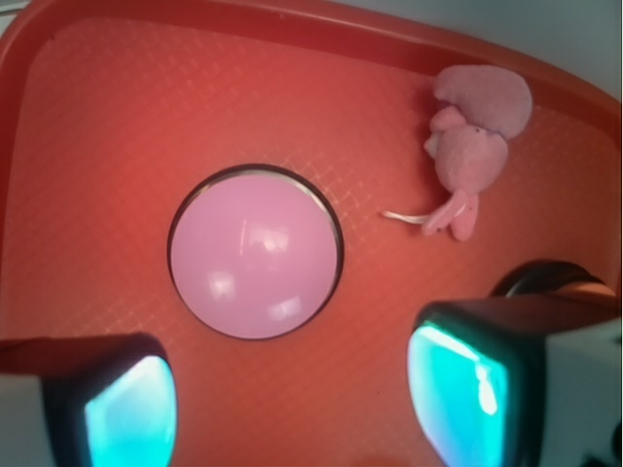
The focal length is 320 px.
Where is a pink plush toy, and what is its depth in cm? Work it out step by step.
Location: (485, 99)
Opposite edges: (428, 235), (494, 66)
Span in the image = sqrt((494 - 428)^2 + (235 - 66)^2) = 181 px
True span: about 8.5 cm
Depth = focal length * true span / span in the image = 320 * 8.5 / 181 = 15.0 cm
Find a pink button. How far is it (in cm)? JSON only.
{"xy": [256, 245], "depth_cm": 13.5}
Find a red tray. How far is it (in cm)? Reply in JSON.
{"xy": [132, 97], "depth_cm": 16.1}
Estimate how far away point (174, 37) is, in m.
0.161
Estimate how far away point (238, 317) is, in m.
0.136
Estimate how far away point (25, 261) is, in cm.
16.0
